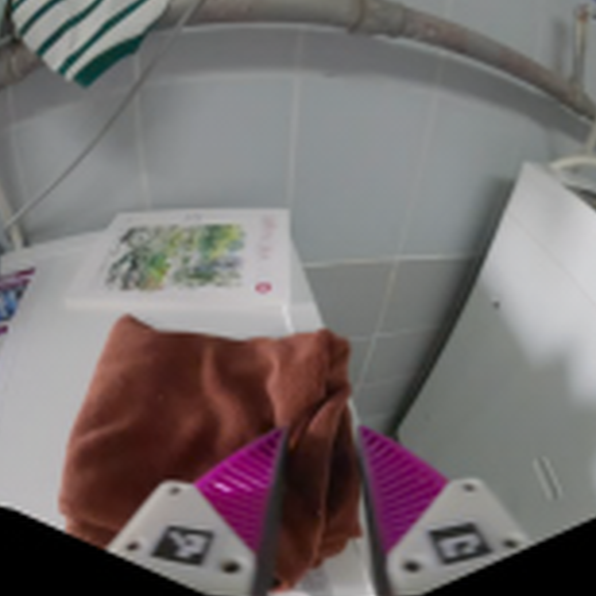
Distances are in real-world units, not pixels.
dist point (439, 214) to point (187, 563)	579 mm
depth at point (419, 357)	816 mm
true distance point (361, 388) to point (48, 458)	770 mm
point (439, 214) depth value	530 mm
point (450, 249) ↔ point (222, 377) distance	531 mm
